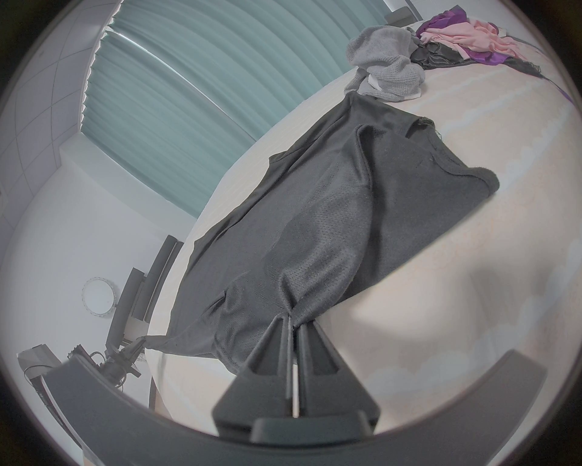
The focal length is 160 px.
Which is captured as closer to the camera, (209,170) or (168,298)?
(168,298)

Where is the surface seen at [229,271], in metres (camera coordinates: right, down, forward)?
(-0.089, 0.056, 0.218)

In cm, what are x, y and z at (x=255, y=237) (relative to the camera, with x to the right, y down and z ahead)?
(-4.8, 0.5, 21.6)

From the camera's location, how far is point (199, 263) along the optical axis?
352mm

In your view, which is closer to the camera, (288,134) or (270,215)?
(270,215)

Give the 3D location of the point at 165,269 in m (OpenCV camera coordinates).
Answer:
(-1.677, 0.484, 1.725)

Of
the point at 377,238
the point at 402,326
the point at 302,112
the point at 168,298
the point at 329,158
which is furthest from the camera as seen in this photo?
the point at 302,112

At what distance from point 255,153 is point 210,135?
1094 mm

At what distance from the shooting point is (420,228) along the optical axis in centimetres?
8.0

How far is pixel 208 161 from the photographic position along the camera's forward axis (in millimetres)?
1570

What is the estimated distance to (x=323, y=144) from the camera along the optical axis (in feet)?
0.714

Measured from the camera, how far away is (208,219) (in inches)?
22.96

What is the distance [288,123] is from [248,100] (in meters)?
0.888

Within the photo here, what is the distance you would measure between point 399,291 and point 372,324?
0.96 inches

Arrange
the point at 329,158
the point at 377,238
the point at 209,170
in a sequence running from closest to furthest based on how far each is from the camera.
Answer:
the point at 377,238, the point at 329,158, the point at 209,170

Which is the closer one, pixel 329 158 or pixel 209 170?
pixel 329 158

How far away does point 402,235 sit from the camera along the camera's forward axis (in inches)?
3.33

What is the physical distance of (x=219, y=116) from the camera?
3.876 feet

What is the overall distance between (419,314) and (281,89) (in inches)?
61.59

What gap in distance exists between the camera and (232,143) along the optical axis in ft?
4.603

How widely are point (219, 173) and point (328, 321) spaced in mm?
1983

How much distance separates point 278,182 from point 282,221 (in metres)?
0.097

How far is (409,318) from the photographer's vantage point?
64mm
